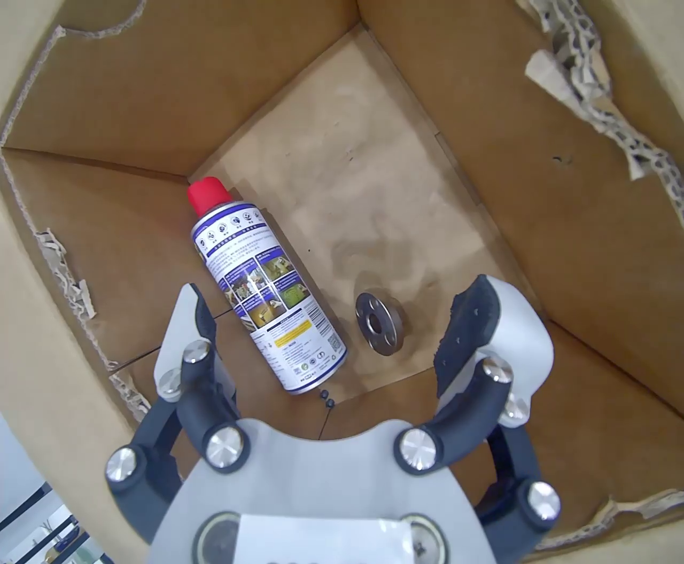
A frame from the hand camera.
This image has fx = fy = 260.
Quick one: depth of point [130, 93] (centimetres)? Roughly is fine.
~15 centimetres
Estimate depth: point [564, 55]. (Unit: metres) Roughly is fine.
~0.06 metres
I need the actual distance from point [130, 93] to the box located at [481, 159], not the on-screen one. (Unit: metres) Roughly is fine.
~0.23 metres
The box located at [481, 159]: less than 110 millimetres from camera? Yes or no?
no
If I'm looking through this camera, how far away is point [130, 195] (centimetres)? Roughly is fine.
~19 centimetres
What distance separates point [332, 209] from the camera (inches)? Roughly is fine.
~9 inches
